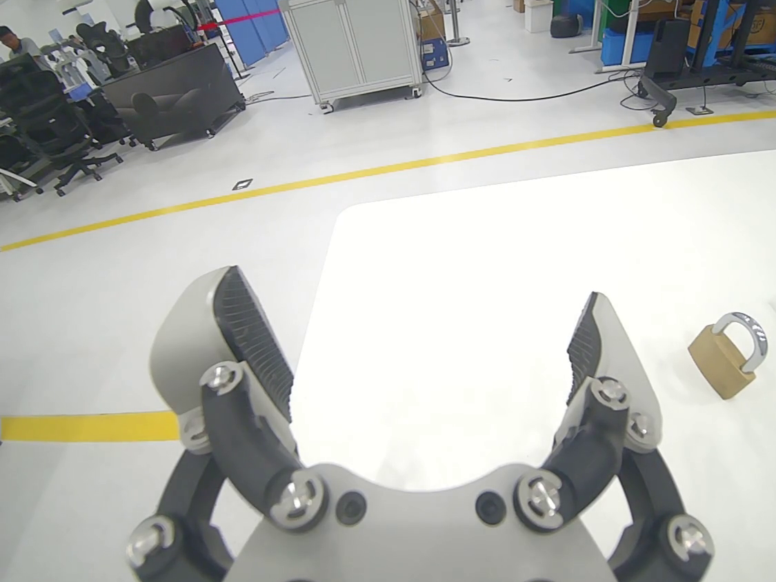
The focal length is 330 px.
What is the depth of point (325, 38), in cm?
249.1
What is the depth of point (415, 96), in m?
2.79
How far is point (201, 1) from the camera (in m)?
4.30
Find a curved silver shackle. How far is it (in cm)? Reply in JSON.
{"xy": [737, 317], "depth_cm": 20.6}
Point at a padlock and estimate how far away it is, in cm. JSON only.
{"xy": [715, 355], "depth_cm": 22.6}
